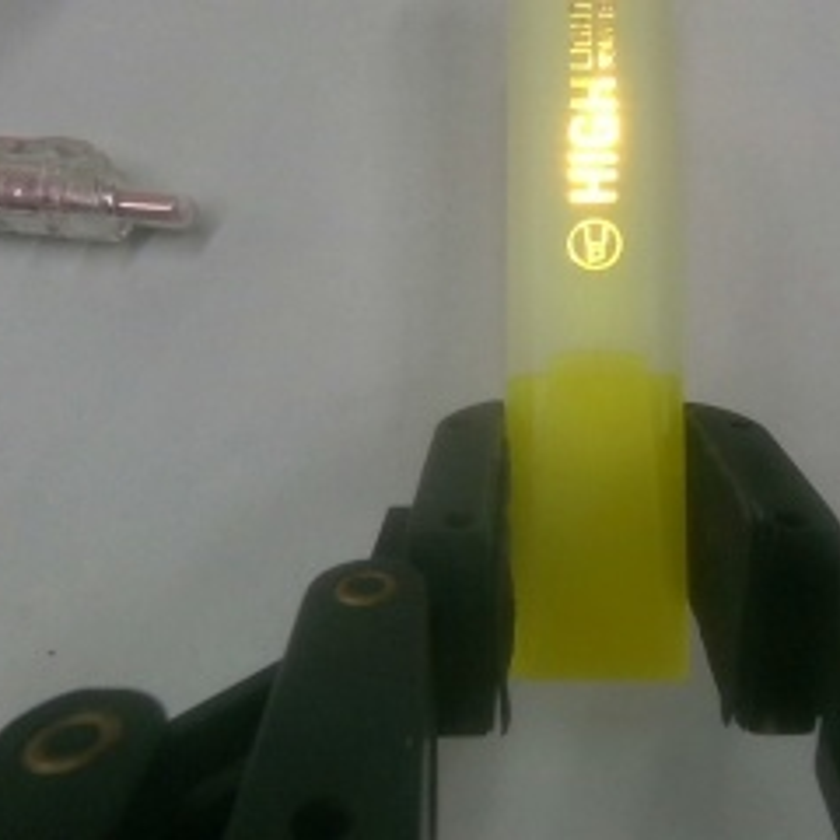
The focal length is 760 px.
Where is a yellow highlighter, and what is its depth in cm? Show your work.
Location: (589, 169)
Opposite edges: (507, 341), (675, 338)
Apparent size = √((675 - 507)² + (341 - 338)²) = 168 px
True size ≈ 1.9 cm
Depth = focal length · true size / apparent size = 760 · 1.9 / 168 = 8.6 cm
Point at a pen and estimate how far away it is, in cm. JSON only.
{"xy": [22, 183], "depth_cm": 11.7}
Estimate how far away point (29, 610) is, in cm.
11.1
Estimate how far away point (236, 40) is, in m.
0.137
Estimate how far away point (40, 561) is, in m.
0.112
